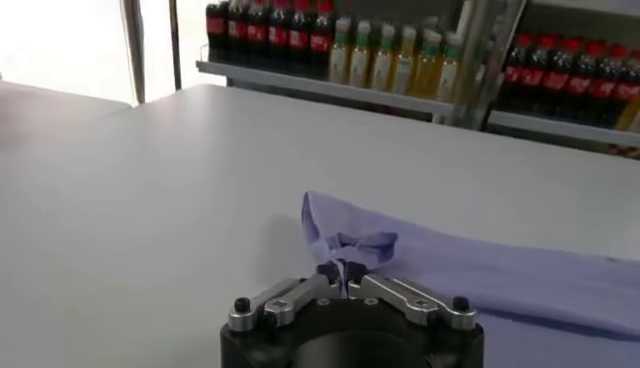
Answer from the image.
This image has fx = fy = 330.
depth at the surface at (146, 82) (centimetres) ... 187.2
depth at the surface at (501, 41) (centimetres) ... 89.7
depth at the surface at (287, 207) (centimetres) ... 31.3
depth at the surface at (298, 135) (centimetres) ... 47.1
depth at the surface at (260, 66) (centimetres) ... 112.8
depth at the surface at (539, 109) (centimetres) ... 107.8
